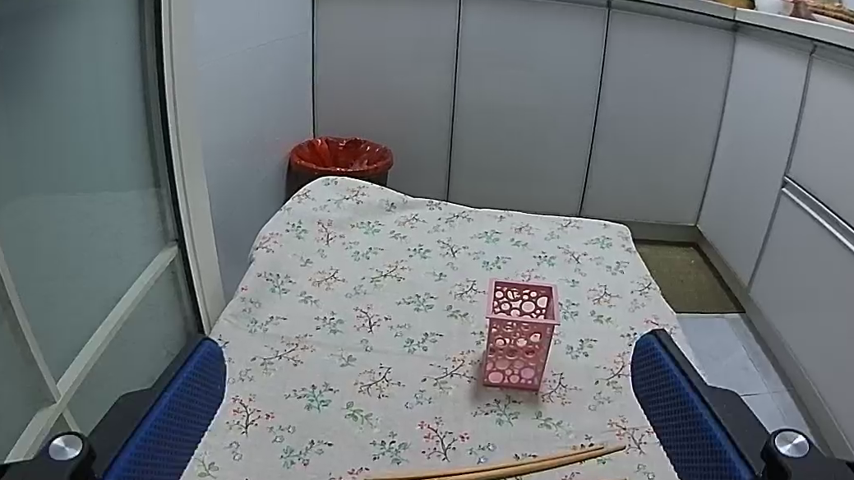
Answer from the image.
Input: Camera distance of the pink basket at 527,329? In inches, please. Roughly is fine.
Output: 20 inches.
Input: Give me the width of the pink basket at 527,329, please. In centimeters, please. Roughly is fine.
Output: 7 centimeters.
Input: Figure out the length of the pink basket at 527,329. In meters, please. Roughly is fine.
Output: 0.12 meters.
